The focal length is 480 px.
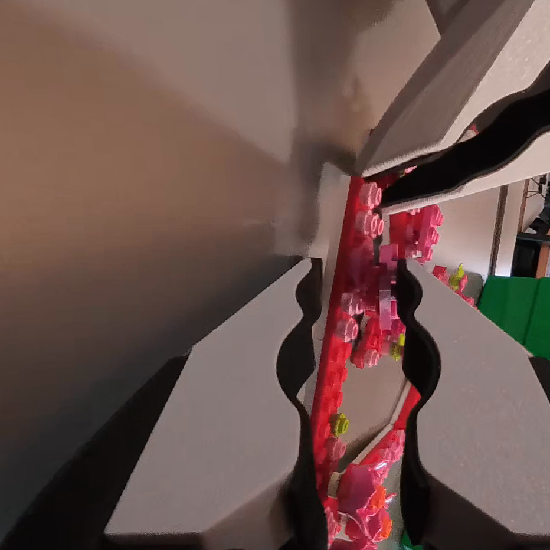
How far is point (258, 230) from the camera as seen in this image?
0.433ft

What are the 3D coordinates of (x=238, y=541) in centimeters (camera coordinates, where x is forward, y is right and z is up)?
(6.6, -0.4, -3.7)

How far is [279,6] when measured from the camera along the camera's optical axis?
12.5 centimetres

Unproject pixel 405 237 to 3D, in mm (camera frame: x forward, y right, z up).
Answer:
(181, 53, 14)

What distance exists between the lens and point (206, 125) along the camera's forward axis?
0.111 meters

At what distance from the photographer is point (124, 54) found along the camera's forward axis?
0.305 feet

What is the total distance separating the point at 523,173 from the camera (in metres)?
0.137

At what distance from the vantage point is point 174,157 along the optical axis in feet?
0.344

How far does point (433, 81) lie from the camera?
0.118 metres

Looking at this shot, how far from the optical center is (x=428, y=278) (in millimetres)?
116

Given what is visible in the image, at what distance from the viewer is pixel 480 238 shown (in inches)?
15.54

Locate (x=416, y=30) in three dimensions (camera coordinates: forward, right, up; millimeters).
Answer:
(199, 61, 102)

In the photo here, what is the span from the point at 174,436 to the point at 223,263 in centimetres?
5.1
